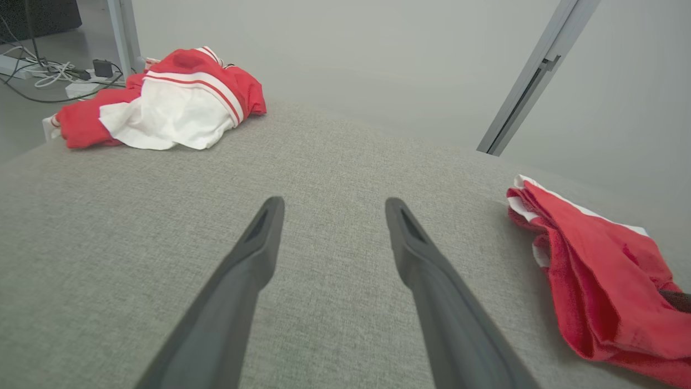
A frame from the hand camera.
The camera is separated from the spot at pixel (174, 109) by 0.27 metres.
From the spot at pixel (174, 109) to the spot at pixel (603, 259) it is 0.39 metres.
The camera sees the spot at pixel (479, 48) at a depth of 0.56 metres.
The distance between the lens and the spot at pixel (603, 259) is 0.18 metres.
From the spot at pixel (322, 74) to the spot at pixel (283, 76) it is 0.10 metres.
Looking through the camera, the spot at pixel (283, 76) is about 0.69 metres away.
